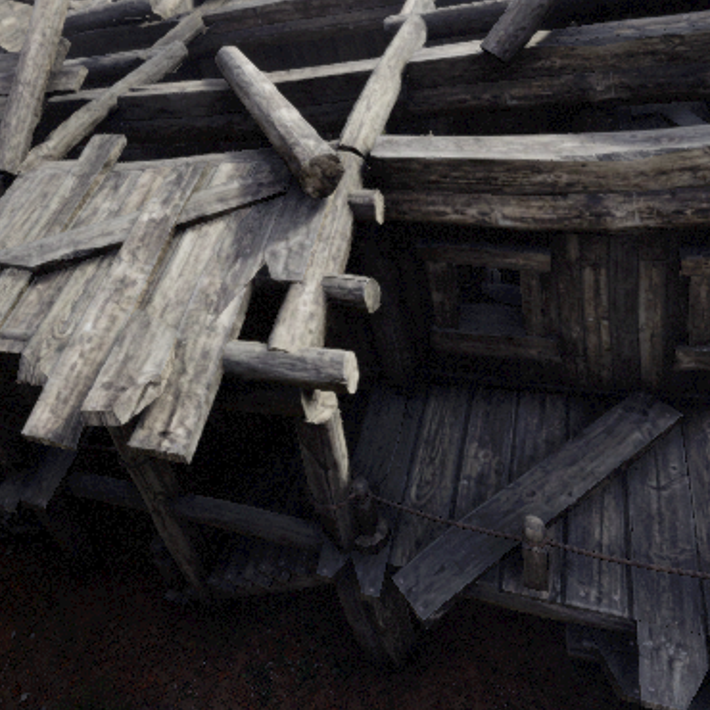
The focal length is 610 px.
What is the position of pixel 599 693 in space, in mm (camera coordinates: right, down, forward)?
(2615, 3646, 8001)

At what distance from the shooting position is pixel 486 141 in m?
5.90

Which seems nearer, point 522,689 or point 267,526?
point 267,526

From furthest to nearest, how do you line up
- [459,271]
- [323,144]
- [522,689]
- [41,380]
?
1. [459,271]
2. [522,689]
3. [323,144]
4. [41,380]

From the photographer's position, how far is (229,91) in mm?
8308

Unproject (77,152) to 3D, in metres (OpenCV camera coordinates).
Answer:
(-7.30, -5.31, 14.69)

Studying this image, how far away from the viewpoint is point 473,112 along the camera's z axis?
26.0ft

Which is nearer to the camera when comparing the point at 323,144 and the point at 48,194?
the point at 323,144

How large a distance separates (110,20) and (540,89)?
9.98 m

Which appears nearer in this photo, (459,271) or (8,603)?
(8,603)

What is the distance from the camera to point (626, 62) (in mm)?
7100

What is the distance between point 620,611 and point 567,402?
221cm

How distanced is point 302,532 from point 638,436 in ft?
11.7

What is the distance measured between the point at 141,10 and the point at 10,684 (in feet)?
40.8

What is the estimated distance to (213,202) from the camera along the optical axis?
599 cm

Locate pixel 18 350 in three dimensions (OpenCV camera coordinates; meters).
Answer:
(-3.21, -0.05, 5.51)

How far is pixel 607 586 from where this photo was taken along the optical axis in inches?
243

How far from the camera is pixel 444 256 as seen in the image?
661 cm

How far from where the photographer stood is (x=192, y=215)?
5.93 metres

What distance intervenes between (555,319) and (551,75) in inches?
118

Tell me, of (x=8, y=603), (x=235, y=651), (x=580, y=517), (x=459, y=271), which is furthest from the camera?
(x=459, y=271)

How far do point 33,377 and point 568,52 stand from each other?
22.3 feet

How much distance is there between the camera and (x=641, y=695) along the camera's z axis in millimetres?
5637
